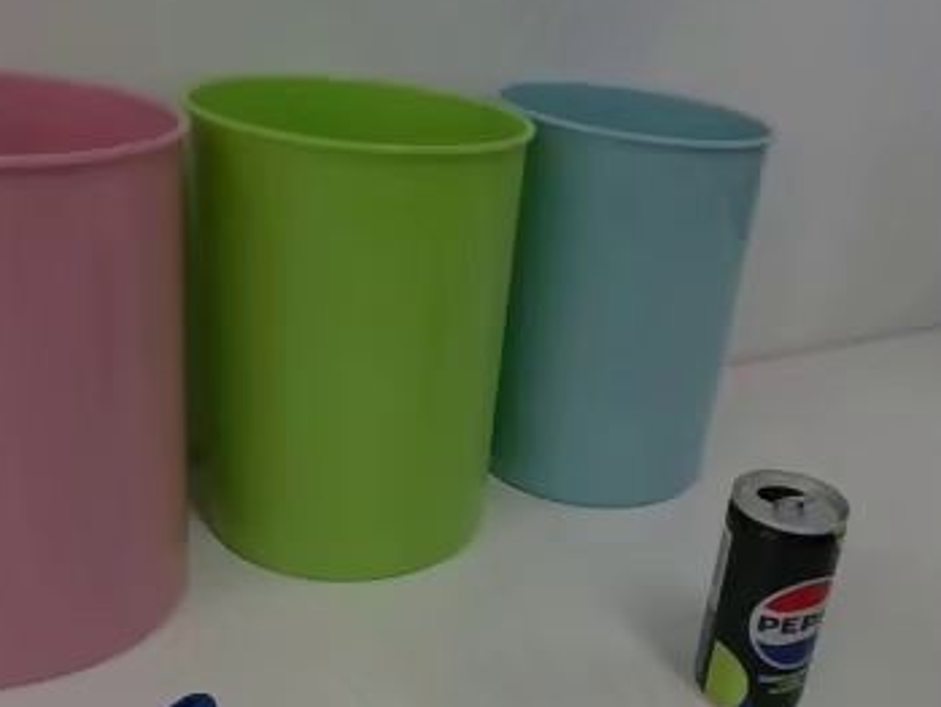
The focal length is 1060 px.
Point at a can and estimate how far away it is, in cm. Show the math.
Position in the image: (772, 595)
Endpoints: (712, 581), (825, 606)
Apparent span = √((825 - 712)² + (606 - 581)²) = 116 px
Real span ≈ 4.8 cm
Distance = focal length · real span / apparent span = 1060 · 4.8 / 116 = 43.9 cm
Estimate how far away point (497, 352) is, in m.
0.519
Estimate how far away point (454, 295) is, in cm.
46.9
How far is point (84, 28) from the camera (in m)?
0.476
